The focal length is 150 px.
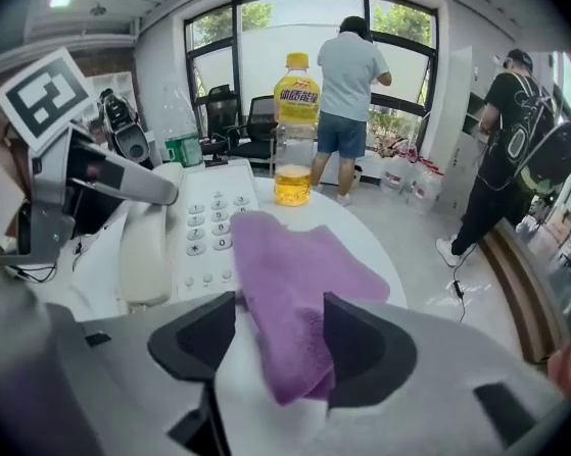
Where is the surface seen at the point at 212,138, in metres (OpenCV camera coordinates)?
(-1.002, -1.250, 1.801)

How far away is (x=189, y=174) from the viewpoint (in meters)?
0.209

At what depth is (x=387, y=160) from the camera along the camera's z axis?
5.420ft

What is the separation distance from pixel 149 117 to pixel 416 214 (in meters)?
4.565

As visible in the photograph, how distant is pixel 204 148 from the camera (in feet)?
5.006

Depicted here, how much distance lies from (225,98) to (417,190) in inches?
103.00

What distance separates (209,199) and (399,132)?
2.629m

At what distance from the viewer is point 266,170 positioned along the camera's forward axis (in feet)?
6.926

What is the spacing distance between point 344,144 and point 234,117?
1449mm

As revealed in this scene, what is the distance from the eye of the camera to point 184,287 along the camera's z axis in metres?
0.124

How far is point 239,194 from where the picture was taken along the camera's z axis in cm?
19.4

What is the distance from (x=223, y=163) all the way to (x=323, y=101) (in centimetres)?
119.1

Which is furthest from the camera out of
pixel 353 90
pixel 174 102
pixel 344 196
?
pixel 344 196

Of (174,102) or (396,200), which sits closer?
(174,102)

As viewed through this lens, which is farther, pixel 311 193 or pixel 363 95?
pixel 363 95

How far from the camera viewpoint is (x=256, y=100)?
1484mm

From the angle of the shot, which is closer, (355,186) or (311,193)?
(311,193)

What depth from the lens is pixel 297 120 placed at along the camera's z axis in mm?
176

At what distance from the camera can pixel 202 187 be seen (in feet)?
0.641

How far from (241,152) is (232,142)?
1.133ft

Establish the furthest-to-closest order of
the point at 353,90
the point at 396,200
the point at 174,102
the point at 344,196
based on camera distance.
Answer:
the point at 396,200, the point at 344,196, the point at 353,90, the point at 174,102

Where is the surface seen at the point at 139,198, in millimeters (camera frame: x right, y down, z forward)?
(-125, -24, 99)

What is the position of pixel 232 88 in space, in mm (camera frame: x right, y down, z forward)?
(-796, -2156, 1754)
